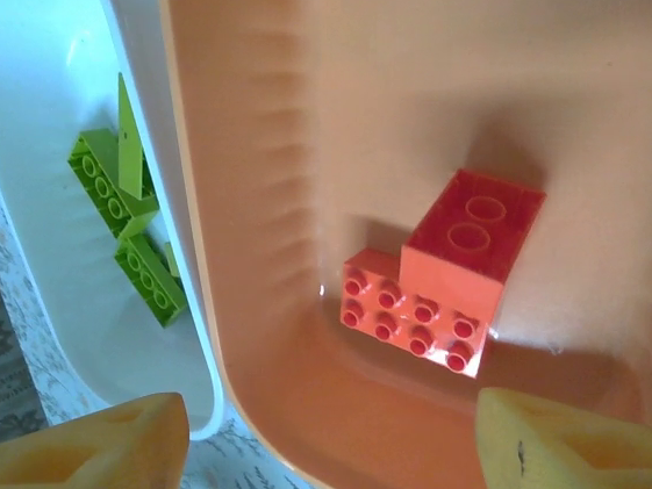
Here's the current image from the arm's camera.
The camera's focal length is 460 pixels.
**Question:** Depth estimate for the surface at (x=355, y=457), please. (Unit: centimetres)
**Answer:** about 19.3 centimeters

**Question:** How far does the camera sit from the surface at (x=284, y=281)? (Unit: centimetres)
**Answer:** about 21.5 centimeters

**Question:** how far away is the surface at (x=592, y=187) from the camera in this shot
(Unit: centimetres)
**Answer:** about 15.2 centimeters

